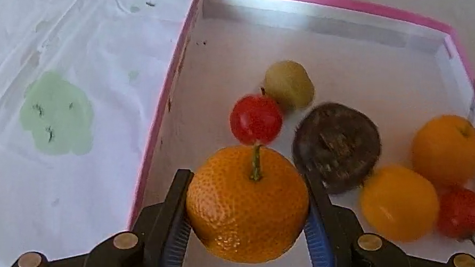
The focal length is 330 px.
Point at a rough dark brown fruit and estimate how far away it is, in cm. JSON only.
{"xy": [337, 147], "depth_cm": 14.2}
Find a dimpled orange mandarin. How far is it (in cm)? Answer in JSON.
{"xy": [247, 209], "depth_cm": 8.5}
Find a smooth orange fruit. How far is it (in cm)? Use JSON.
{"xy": [399, 202], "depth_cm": 12.4}
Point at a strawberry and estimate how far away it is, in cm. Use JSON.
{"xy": [460, 211], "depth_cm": 13.0}
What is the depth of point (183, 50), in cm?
17.5
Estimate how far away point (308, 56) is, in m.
0.21
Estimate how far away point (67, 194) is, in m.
0.14
